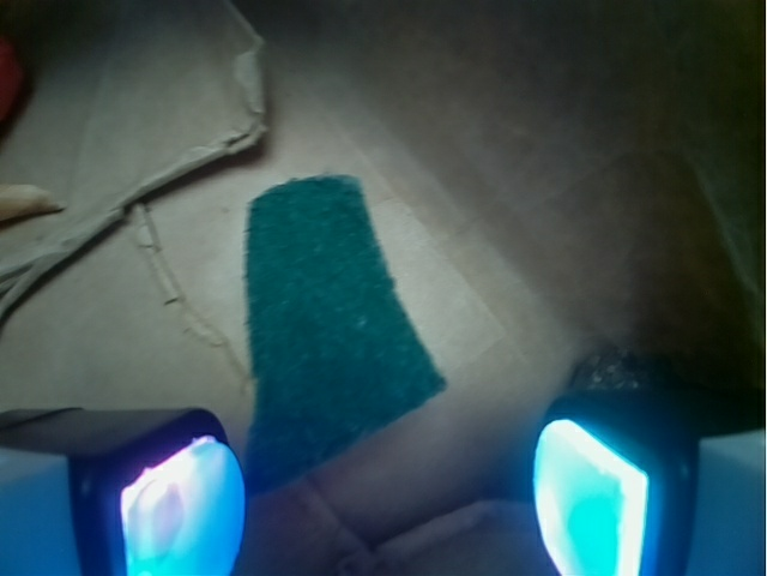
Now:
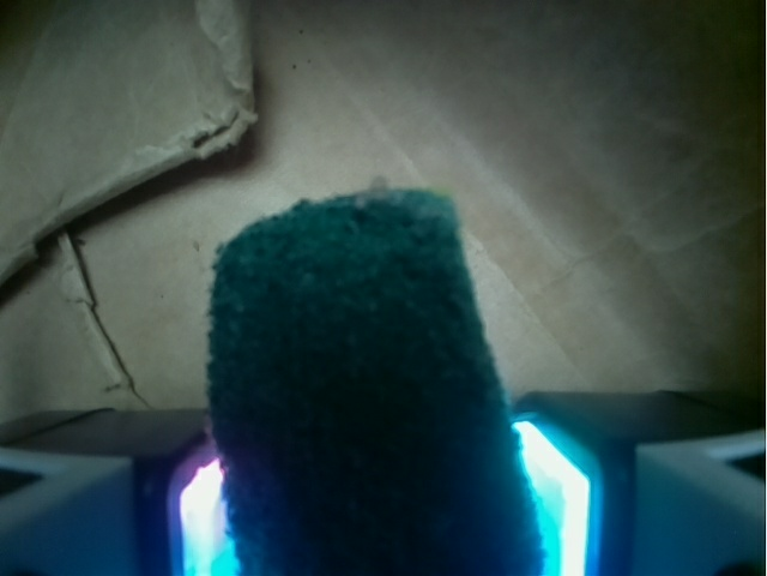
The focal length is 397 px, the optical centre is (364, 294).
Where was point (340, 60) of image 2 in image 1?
[319, 90]
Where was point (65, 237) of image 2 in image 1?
[137, 206]
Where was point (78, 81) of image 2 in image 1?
[142, 101]
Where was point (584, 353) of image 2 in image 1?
[477, 278]
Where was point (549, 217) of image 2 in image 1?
[453, 191]
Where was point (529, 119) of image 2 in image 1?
[438, 128]
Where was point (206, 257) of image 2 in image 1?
[233, 218]
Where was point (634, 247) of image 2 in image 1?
[507, 209]
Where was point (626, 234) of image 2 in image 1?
[501, 200]
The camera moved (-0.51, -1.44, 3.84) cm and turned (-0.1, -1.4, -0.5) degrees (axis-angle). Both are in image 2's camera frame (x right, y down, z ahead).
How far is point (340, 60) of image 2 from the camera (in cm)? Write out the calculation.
Match in image 1: (319, 90)
Lens distortion: small
Without the rotation = (319, 90) rotated by (0.1, 1.4, 0.5) degrees = (331, 89)
Shift in y = 89 - 60 = 29 px
Pixels from centre = 89 - 294 = -205 px
Depth = (focal length * move down - pixels from centre * move ahead) / shift = (397 * (-1.44) - (-205) * 3.84) / 29 = (-571.68 - (-787.2)) / 29 = 215.52 / 29 = 7.4 cm
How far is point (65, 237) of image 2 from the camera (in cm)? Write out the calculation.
Match in image 1: (137, 206)
Lens distortion: too large to triangulate
Depth by eye ~ 6.6 cm
